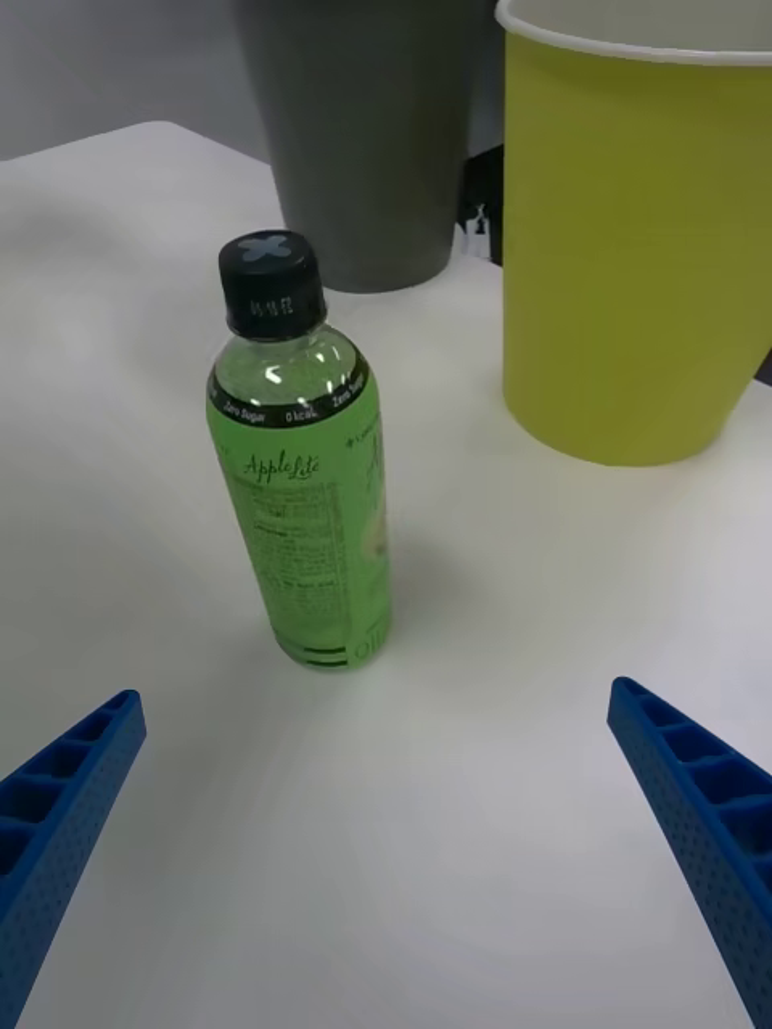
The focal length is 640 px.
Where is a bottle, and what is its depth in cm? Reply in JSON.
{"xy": [293, 423], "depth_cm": 20.4}
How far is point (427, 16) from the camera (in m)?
0.416
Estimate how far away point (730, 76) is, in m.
0.237
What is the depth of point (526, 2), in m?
0.333
